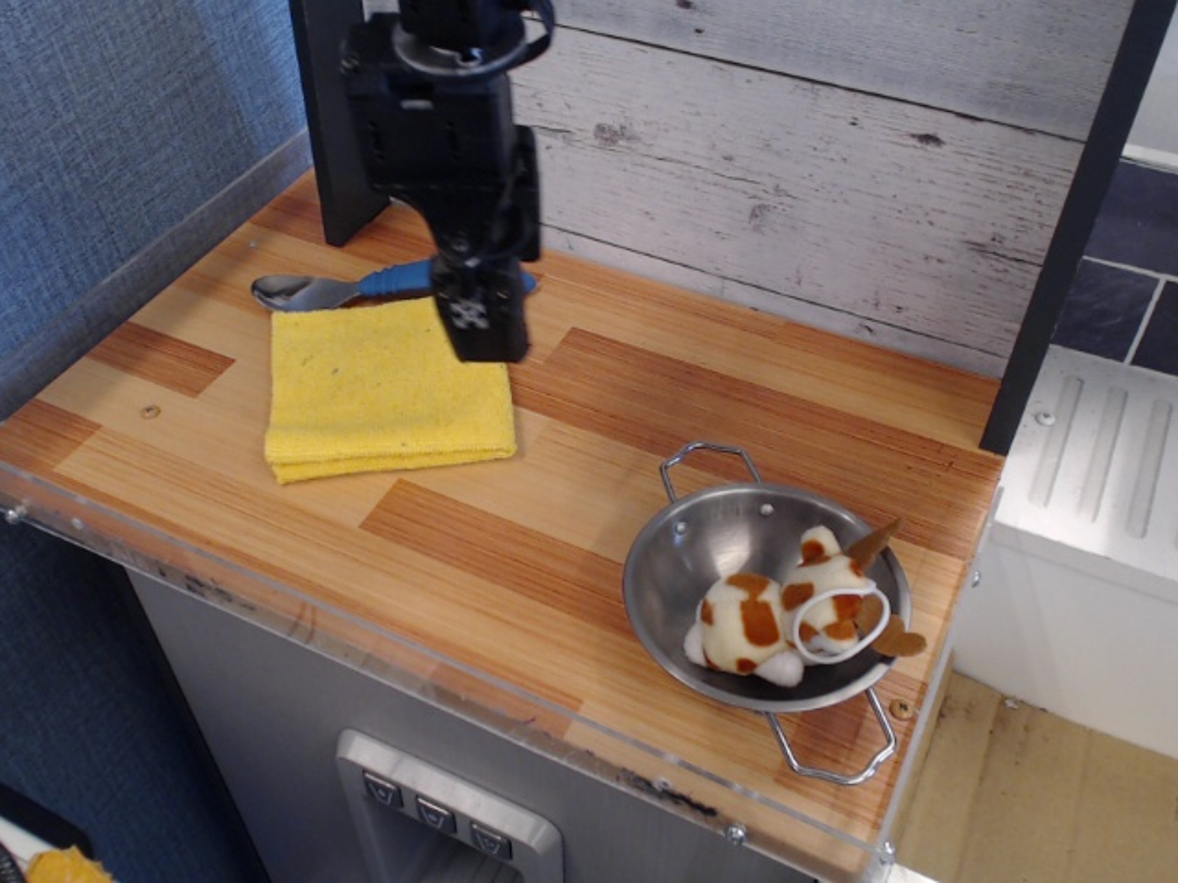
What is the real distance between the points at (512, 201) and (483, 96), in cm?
8.5
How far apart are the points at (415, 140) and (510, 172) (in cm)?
3.3
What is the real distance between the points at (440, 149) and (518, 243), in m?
0.09
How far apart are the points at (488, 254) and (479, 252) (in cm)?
1.6
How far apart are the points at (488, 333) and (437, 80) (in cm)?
9.4
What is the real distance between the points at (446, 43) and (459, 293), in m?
0.08
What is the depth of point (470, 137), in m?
0.35
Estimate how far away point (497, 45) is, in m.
0.33
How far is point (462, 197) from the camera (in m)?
0.36
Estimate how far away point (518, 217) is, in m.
0.43
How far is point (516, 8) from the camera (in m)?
0.33
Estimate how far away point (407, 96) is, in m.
0.34
